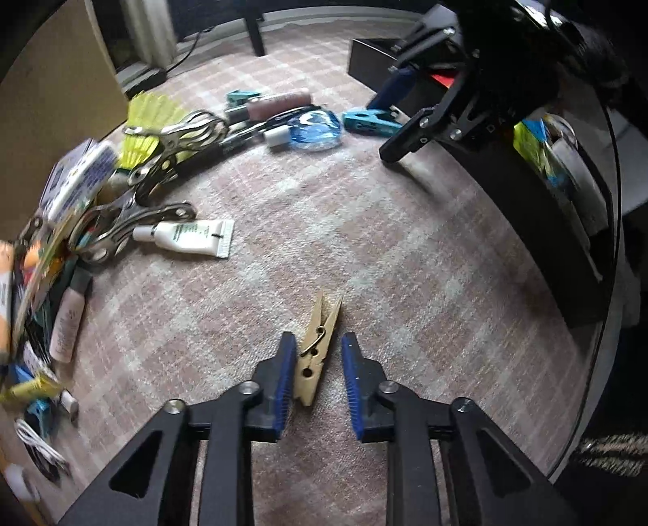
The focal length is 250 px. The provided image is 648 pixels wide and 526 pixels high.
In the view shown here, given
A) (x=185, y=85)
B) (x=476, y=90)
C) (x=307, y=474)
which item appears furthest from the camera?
(x=185, y=85)

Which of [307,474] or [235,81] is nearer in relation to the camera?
[307,474]

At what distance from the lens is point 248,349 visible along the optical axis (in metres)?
0.12

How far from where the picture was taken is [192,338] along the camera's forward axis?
124 millimetres

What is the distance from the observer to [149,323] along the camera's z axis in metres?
0.12

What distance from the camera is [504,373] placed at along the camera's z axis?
0.426ft

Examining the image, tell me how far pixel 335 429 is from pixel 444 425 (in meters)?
0.07

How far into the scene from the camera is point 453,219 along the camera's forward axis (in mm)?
160

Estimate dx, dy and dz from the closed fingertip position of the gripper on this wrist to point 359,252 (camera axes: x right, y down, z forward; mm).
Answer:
(23, -48, 15)

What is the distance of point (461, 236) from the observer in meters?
0.16

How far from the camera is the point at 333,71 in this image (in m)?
0.21

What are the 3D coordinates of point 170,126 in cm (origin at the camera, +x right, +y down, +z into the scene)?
(-10.2, -10.1, 12.5)

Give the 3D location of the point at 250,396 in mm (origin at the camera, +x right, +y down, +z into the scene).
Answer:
(-23, 40, 73)

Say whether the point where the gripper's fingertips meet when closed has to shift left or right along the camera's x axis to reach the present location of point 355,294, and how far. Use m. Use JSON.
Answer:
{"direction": "right", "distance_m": 0.020}

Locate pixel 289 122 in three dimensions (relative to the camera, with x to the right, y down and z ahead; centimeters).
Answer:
(-2.3, -11.4, 16.1)

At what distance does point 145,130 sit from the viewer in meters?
0.10

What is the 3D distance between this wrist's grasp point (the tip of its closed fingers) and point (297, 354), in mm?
16

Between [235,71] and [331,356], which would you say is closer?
[331,356]

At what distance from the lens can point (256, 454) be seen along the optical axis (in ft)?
0.35

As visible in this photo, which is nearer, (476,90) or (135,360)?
(476,90)

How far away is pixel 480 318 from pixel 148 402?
0.717ft

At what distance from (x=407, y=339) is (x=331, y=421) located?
0.06m

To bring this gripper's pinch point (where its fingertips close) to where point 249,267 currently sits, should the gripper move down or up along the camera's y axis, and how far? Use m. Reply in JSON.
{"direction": "up", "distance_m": 0.039}

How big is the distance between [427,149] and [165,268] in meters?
0.22

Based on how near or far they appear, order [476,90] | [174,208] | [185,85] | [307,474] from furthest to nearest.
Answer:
[185,85]
[174,208]
[307,474]
[476,90]

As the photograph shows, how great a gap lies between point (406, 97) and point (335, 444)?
0.28 meters

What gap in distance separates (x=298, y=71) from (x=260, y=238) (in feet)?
0.68
